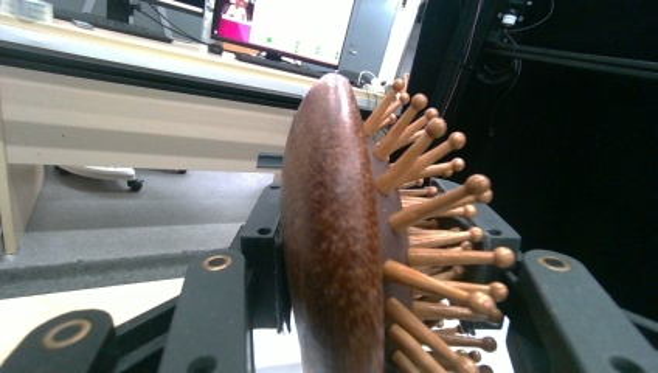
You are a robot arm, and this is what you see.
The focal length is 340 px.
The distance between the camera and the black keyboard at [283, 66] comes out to one thousand four hundred sixty-one millimetres.
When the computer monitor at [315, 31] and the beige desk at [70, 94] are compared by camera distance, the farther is the computer monitor.
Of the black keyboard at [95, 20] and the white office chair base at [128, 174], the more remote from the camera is the white office chair base.
